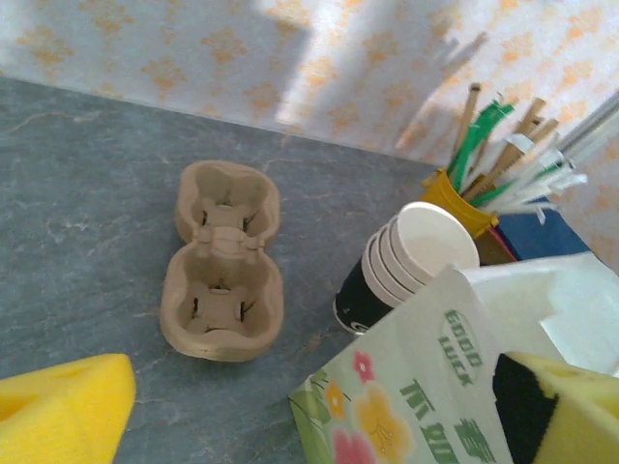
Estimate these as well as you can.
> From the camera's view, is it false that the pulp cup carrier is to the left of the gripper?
No
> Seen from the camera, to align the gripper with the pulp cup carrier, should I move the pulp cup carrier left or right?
Right
